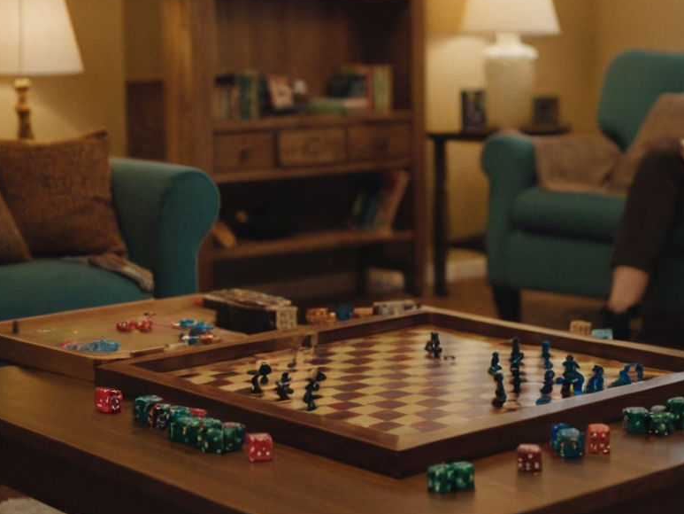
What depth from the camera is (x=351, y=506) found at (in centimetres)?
139

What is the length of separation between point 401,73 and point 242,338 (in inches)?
116

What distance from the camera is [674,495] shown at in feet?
5.11

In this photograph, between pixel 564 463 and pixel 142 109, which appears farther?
pixel 142 109

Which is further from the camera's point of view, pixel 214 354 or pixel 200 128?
pixel 200 128

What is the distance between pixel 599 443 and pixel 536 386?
35cm

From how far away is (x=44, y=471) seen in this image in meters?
1.80

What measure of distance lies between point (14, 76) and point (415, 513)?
10.1ft

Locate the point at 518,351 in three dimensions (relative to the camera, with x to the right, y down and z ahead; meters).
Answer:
(0.27, 0.15, 2.00)

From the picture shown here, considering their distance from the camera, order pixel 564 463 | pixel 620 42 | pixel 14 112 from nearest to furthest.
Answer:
pixel 564 463 < pixel 14 112 < pixel 620 42

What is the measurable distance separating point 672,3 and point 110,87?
2.45 meters

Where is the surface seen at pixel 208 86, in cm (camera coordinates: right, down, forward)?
(-44, -57, 436)

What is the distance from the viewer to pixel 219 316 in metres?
2.45

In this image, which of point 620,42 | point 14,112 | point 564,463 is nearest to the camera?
point 564,463

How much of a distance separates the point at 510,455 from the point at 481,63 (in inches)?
159

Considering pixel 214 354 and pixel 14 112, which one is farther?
pixel 14 112

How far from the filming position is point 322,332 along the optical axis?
223 centimetres

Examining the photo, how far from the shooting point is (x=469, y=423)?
5.29ft

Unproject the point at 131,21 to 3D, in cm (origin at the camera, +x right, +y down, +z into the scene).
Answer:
(-73, -82, 458)

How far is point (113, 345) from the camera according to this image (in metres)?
2.20

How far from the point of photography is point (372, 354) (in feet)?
7.05

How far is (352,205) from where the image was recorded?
5.18 meters

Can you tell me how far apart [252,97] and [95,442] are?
298cm
